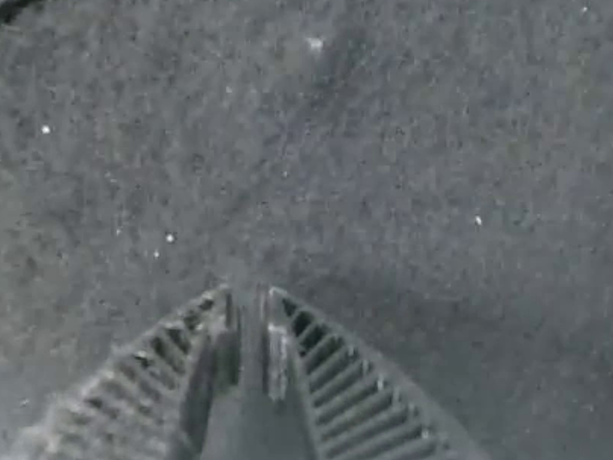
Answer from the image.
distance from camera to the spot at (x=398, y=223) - 13.6 centimetres
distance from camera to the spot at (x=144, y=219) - 13.8 centimetres
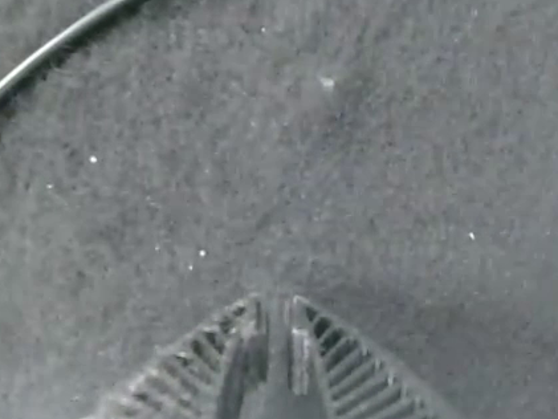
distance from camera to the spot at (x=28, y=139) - 14.4 centimetres
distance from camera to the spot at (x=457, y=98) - 13.8 centimetres
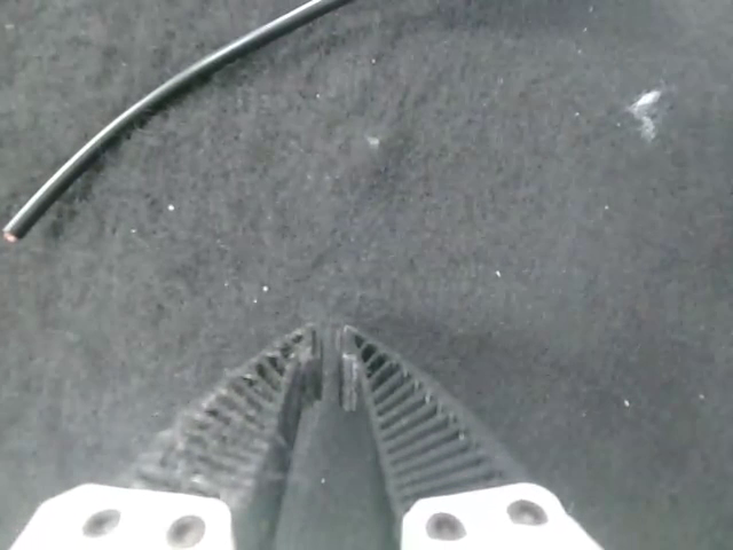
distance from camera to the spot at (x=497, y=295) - 13.6 centimetres
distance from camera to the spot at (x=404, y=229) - 13.8 centimetres
